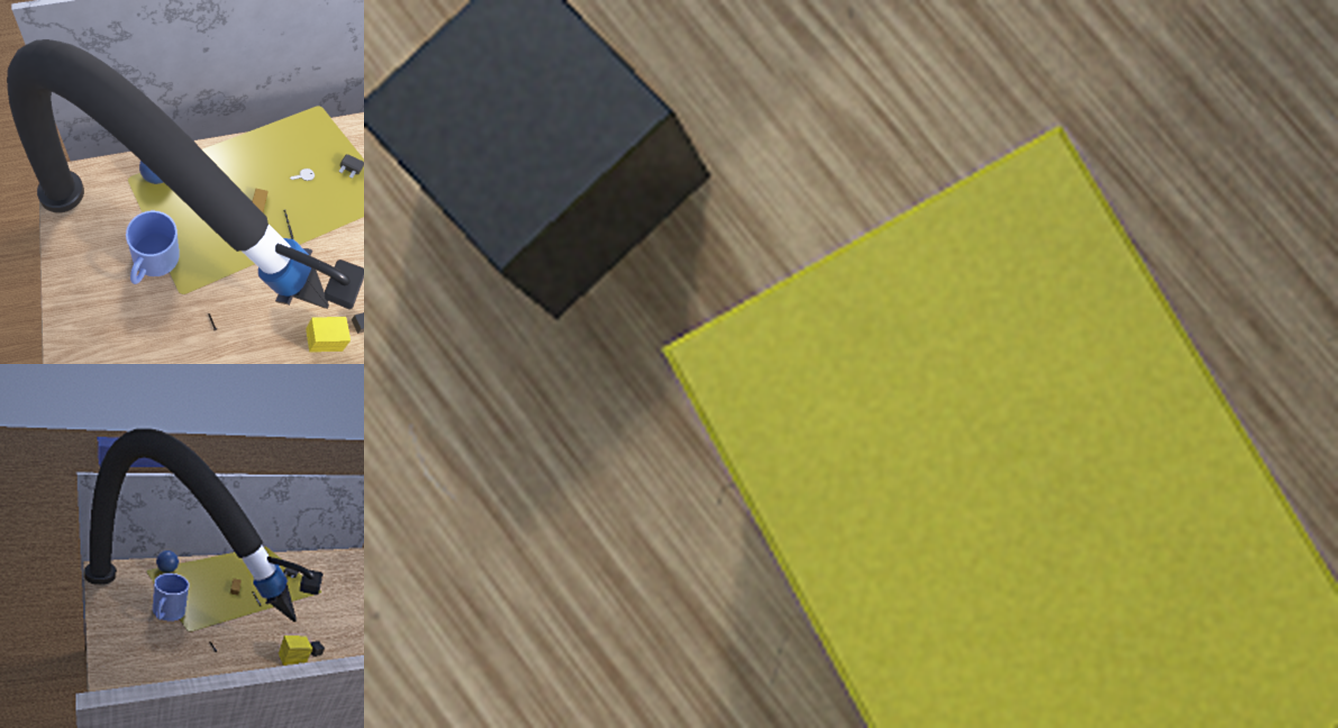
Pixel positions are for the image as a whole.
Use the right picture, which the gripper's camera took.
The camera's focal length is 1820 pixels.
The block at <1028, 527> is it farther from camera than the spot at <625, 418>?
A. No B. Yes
A
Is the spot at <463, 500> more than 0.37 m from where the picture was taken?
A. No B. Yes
A
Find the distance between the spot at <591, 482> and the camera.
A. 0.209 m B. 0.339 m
A
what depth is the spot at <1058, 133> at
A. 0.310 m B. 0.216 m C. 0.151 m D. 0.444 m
C
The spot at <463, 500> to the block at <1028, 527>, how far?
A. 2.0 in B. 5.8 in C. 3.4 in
C
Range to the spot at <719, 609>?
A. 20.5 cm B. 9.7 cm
A
